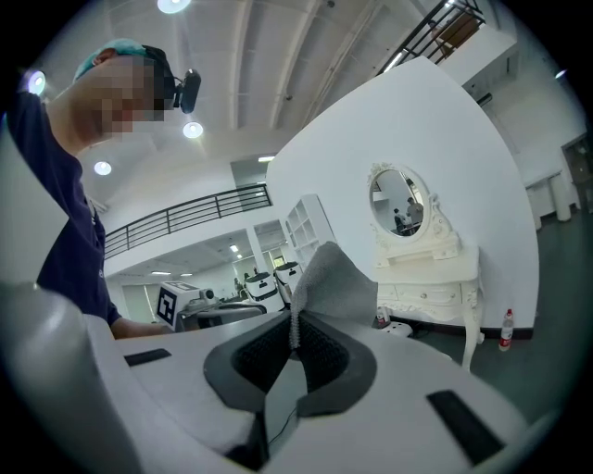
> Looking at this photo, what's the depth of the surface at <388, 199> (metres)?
Estimated at 1.137 metres.
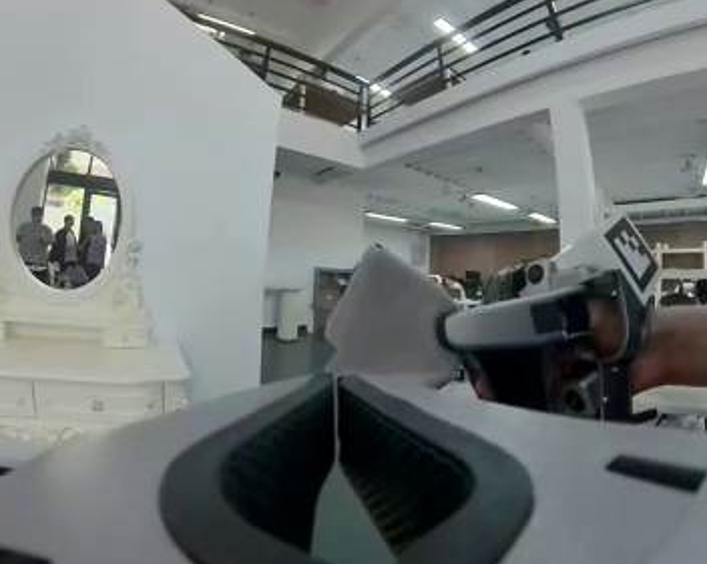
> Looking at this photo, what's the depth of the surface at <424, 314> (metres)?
Estimated at 0.193 metres.
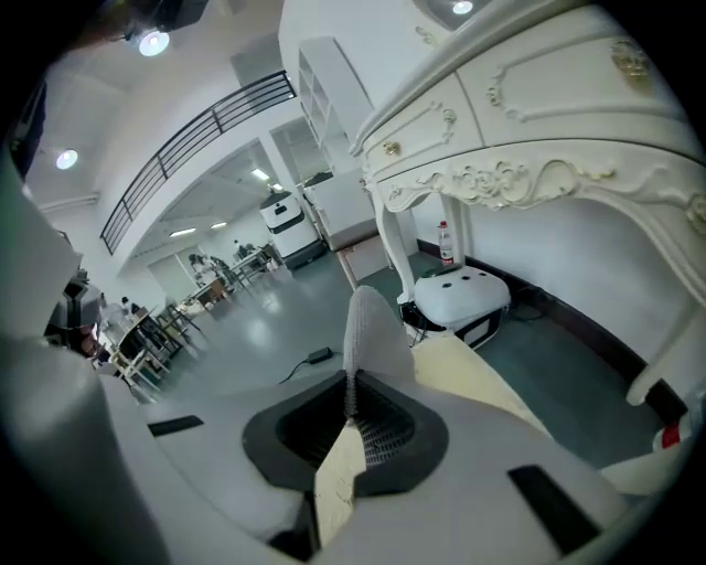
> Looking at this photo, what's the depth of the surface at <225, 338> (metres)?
Estimated at 1.544 metres.
